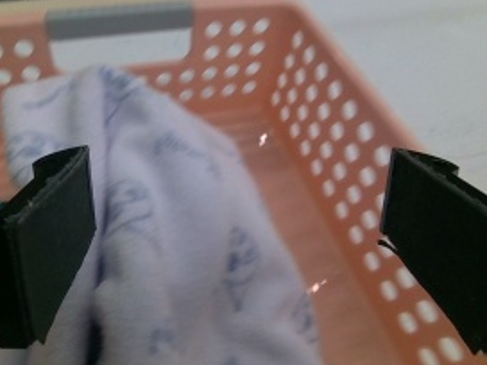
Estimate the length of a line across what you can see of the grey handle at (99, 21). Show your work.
Real size ~ 7.9 cm
Opposite edges: (45, 26), (192, 15)
Size in the image = sqrt((192 - 45)**2 + (26 - 15)**2) = 147 px
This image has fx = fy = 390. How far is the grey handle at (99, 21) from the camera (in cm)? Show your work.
Distance = focal length * real size / size in the image = 390 * 7.9 / 147 = 21.0 cm
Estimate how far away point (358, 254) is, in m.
0.203
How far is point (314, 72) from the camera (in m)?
0.219
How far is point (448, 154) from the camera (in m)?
0.278
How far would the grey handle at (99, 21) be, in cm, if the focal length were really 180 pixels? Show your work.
Distance = focal length * real size / size in the image = 180 * 7.9 / 147 = 9.7 cm
